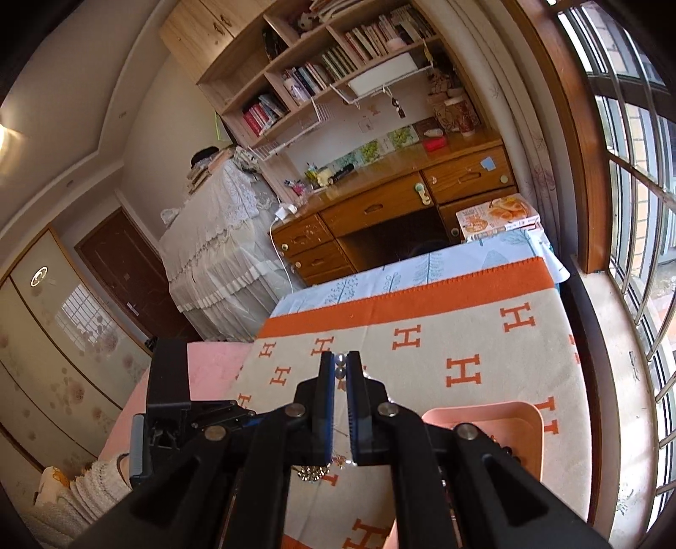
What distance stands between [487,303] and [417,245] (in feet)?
2.918

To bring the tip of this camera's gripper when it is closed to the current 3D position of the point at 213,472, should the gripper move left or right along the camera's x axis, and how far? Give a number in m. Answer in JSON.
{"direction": "left", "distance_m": 0.035}

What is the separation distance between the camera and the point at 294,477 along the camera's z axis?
0.296 m

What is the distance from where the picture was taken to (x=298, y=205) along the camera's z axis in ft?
4.414

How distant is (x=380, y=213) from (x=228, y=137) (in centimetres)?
98.8

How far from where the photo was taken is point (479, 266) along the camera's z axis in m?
0.411

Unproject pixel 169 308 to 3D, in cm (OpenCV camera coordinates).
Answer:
(-228.2, 23.6, 294.5)

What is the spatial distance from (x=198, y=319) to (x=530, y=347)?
8.044 feet

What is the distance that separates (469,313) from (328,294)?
35.8 centimetres

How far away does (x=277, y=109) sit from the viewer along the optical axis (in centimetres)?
115.7

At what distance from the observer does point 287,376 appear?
479mm

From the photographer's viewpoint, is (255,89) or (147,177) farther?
(147,177)

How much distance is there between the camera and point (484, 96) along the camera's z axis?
556mm

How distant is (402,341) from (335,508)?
0.265 m

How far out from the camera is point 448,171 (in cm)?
80.1

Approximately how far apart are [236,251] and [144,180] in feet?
6.324

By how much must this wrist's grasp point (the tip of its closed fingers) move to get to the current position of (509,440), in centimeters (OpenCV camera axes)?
(17.6, 11.9, 6.3)

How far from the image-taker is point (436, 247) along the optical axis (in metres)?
1.138

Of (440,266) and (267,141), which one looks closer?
(440,266)

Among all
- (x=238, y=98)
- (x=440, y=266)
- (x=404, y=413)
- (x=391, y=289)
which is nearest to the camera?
(x=404, y=413)

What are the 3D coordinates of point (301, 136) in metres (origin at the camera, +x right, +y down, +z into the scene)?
(-0.194, -0.796, 1.148)

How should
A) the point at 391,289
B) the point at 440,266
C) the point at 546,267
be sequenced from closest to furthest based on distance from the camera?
the point at 546,267, the point at 440,266, the point at 391,289

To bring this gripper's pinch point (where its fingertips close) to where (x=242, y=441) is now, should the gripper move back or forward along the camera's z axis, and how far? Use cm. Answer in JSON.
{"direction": "back", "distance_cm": 6.0}

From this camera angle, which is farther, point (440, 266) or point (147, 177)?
point (147, 177)

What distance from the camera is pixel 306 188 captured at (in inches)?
58.24

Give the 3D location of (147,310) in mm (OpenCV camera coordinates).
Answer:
(-2489, 255, 2679)

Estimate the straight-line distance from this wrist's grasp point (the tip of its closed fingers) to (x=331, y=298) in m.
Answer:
0.484
